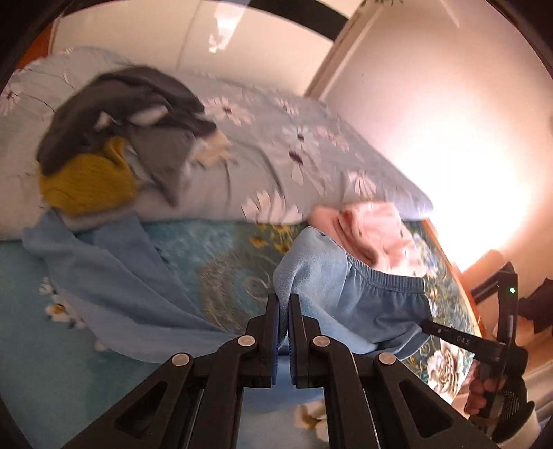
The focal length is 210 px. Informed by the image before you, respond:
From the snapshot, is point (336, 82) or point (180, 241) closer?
point (180, 241)

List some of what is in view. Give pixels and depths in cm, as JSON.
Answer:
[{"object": "pale floral duvet", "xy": [297, 145], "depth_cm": 52.6}]

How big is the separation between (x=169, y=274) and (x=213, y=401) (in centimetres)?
26.4

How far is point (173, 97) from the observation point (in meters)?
0.313

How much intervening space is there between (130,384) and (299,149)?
1.904 ft

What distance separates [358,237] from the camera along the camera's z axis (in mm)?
350

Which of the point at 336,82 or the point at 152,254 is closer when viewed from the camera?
the point at 152,254

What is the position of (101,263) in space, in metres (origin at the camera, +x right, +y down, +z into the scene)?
(-0.260, 0.032, 0.231)

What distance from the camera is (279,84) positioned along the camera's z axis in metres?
1.161

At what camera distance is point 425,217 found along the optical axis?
73.9 centimetres

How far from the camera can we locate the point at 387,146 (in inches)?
55.16

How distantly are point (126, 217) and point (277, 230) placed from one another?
0.270m

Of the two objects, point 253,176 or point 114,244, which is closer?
point 114,244

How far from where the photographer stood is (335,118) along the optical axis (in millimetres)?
882

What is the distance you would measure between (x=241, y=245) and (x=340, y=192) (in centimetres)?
26.7

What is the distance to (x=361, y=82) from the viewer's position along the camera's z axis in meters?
1.360

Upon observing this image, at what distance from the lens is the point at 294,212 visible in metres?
0.410

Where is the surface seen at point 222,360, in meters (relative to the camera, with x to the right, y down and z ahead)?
(-0.020, 0.043, 0.066)
